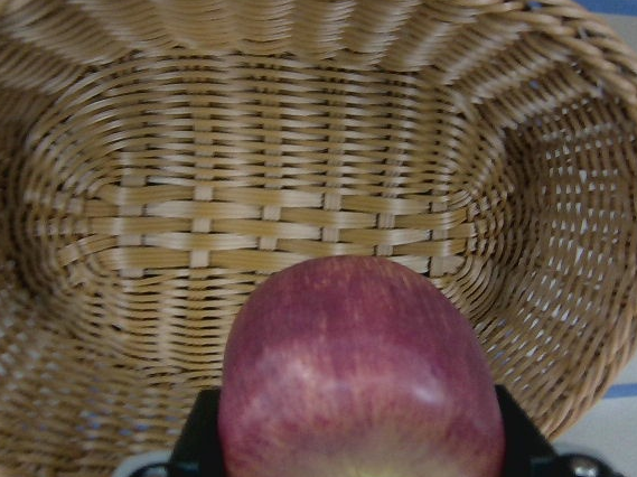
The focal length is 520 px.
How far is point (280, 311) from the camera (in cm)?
13.2
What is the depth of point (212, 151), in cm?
25.5
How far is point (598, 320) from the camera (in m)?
0.272
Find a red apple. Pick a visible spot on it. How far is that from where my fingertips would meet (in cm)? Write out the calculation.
Where the fingertips would meet: pixel (349, 408), depth ≈ 16.0 cm
Red apple: pixel (357, 383), depth ≈ 11.3 cm
Forward = object depth - fingertip depth = 11.3 - 16.0 = -4.7 cm
Right of the fingertips ≈ -0.2 cm
Down from the fingertips ≈ -2.2 cm
Total distance = sqrt(forward^2 + right^2 + down^2) = sqrt((-4.7)^2 + (-0.2)^2 + (-2.2)^2) = 5.2 cm
